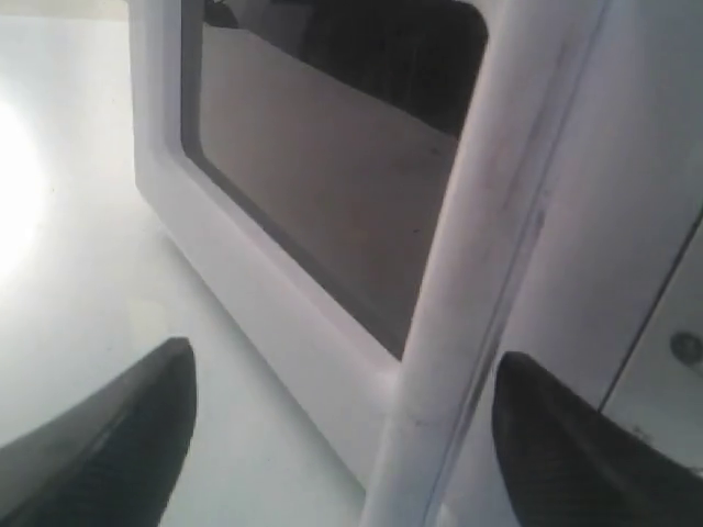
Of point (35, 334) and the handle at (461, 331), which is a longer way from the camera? Farther: point (35, 334)
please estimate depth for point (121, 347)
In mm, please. I'd say 314 millimeters.
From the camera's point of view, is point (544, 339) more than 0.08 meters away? Yes
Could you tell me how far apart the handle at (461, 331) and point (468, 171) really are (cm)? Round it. Close to 4 centimeters.
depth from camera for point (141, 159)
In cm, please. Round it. Estimated at 40 centimeters.
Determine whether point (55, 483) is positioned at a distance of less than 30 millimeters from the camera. No
